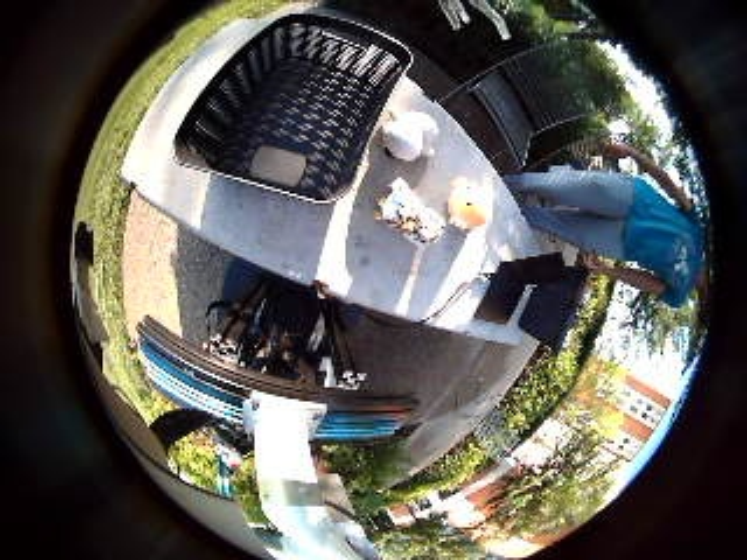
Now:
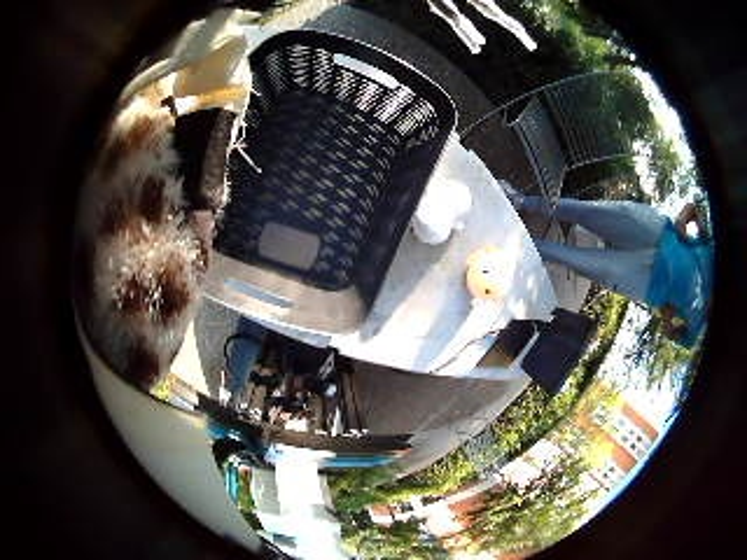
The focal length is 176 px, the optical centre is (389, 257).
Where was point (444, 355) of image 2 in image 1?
[437, 298]
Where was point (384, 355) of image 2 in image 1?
[372, 292]
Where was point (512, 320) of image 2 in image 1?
[501, 263]
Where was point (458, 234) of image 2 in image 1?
[431, 161]
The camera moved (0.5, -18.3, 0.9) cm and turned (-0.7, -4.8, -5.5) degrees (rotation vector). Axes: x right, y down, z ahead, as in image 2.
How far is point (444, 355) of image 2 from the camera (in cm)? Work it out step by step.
Match in image 1: (437, 298)
Lens distortion: too large to triangulate
Depth: about 51.8 cm
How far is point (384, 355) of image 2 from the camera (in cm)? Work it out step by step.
Match in image 1: (372, 292)
Lens distortion: too large to triangulate
Depth: about 44.1 cm
